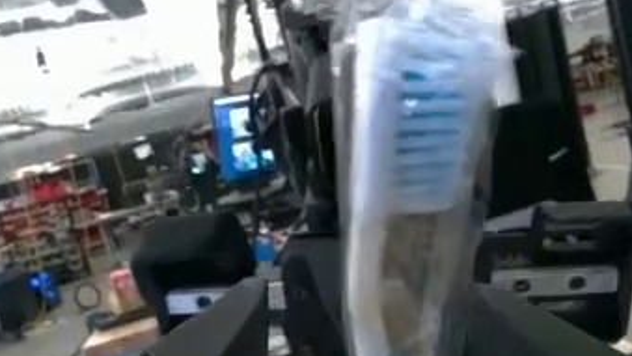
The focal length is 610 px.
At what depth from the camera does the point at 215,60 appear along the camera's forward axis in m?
5.483

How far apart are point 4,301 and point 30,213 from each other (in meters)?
0.846

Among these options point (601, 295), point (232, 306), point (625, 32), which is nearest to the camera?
point (232, 306)

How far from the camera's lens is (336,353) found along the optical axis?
8.25 inches

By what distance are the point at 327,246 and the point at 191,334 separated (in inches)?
5.74

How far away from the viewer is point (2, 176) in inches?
209.51

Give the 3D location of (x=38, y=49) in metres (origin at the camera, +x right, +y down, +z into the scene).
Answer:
(-2.341, -1.078, 5.152)

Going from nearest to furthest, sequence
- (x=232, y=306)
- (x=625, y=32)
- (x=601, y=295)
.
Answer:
(x=232, y=306) → (x=601, y=295) → (x=625, y=32)

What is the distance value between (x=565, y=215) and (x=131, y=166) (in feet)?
18.022

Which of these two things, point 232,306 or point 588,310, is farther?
point 588,310

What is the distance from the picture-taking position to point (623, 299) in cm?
22.5

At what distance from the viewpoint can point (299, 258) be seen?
222 millimetres

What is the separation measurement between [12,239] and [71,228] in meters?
0.522

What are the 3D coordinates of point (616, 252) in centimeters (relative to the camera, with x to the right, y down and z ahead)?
(11.2, 2.8, 22.2)

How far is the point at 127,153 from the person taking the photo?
542.5 cm

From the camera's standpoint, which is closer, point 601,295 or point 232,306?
point 232,306

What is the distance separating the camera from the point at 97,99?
5310mm

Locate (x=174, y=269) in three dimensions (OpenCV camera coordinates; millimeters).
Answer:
(-57, 37, 241)

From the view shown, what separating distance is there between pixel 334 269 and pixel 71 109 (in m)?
5.516

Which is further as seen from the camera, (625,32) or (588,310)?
(625,32)

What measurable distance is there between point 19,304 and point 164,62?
101.30 inches

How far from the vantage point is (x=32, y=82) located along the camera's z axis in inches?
203.93

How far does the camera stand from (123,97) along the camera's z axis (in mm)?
5331
